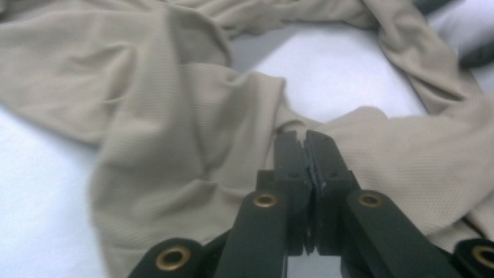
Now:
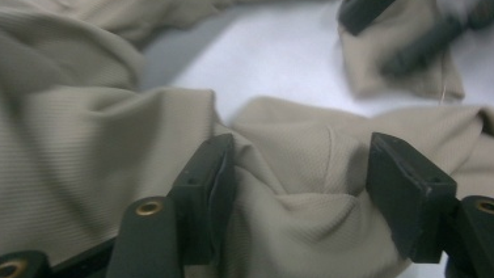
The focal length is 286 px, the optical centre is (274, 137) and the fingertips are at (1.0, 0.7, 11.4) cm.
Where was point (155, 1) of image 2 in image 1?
[251, 10]
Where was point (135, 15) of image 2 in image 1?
[237, 18]
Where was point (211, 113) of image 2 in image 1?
[280, 96]
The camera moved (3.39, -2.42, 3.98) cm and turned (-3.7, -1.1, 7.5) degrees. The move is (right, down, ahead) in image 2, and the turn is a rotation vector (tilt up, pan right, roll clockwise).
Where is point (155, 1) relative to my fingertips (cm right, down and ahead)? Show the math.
Match in image 1: (251, 10)
Lens distortion: small
With the camera's turn undone = (251, 10) rotated by (3.7, 1.1, -7.5) degrees = (238, -9)
Shift in x = 238 − 155 = 83 px
Pixels from centre = 238 − 274 = -36 px
Depth = (focal length × move right − pixels from centre × move ahead) / shift = (286 × 3.39 − (-36) × 3.98) / 83 = (969.54 − (-143.28)) / 83 = 1112.82 / 83 = 13.4 cm
Right of the camera = (x − centre x) × depth / focal length = (155 − 274) × 13.4 / 286 = -5.6 cm
Down from the camera = (y − centre y) × depth / focal length = (1 − 137) × 13.4 / 286 = -6.4 cm
From the fingertips = (right, down, depth) − fingertips = (-5.6, -6.4, 13.4) − (1.0, 0.7, 11.4) = (-6.6, -7.1, 2.0) cm
Would closing now pinch that exact spot? no
